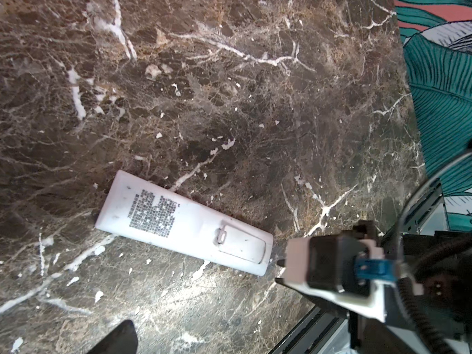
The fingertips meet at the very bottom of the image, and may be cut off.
**Question:** Which way to the dark printed label from the tool tip, left or right?
**Answer:** left

